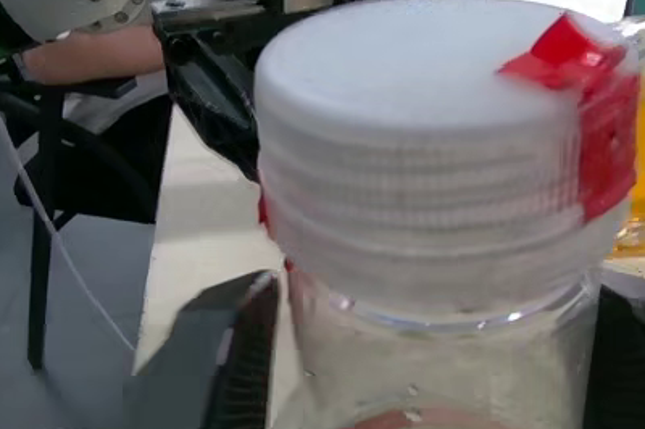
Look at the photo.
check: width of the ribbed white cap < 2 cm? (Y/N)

N

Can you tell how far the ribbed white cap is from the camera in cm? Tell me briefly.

Roughly 5.9 cm from the viewpoint.

